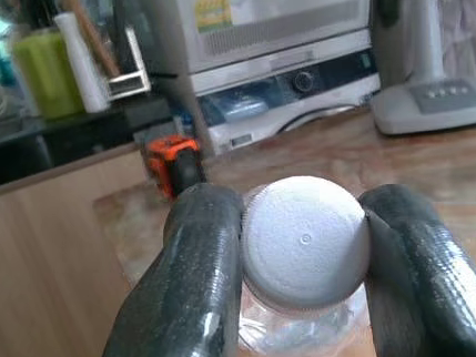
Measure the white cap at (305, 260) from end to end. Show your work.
Actual size ~ 2.8 cm
Edge pixels: (305, 176), (305, 309)
Apparent size = 309 - 176 = 133 px
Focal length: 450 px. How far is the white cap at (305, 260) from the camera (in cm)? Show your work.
Distance from the camera = focal length * actual size / apparent size = 450 * 2.8 / 133 = 9.5 cm
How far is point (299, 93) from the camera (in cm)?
113.0
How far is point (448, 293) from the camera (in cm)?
6.2
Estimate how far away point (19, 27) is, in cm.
115.4
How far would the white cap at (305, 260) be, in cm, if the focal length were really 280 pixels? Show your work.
Distance from the camera = focal length * actual size / apparent size = 280 * 2.8 / 133 = 5.9 cm
